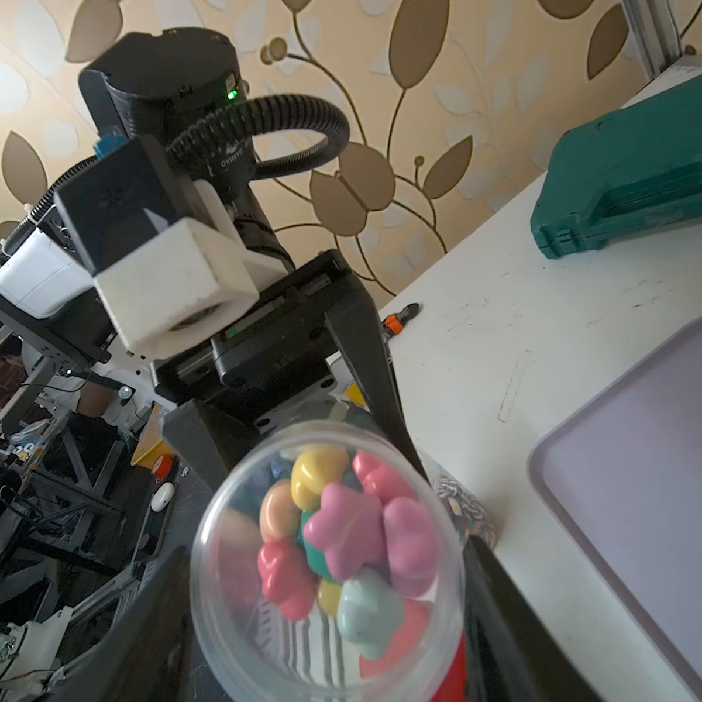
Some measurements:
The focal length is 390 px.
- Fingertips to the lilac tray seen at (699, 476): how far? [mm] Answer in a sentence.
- Distance from the claw tips to the lilac tray is estimated at 347mm.
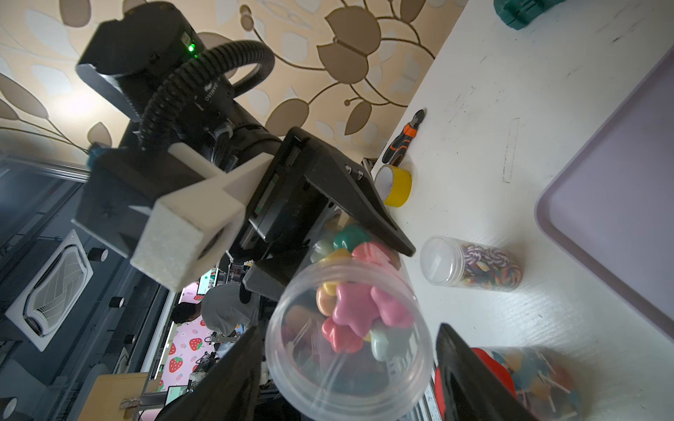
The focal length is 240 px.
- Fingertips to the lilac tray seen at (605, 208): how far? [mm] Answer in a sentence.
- Distance from the claw tips to the lilac tray is estimated at 301mm.
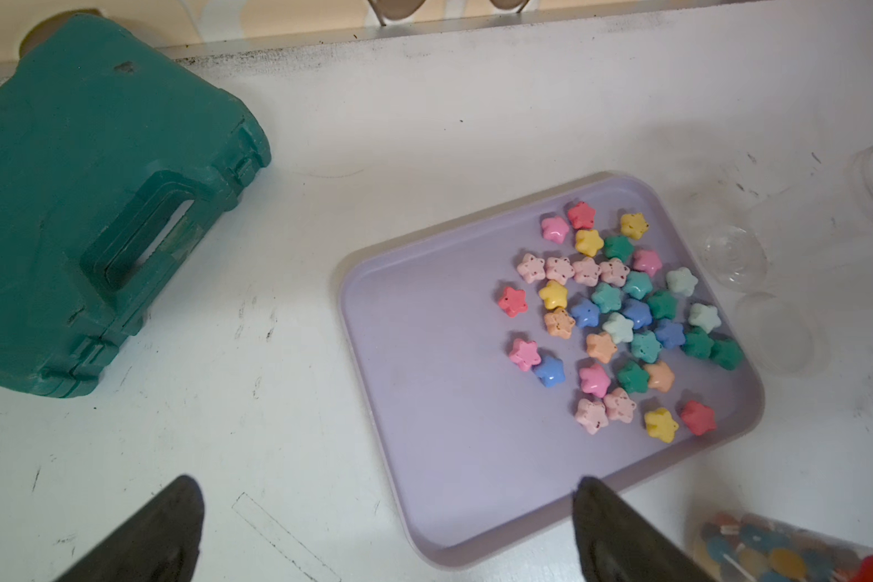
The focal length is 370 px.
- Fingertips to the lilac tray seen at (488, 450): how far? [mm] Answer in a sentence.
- Distance from the claw tips to the lilac tray is estimated at 214mm.
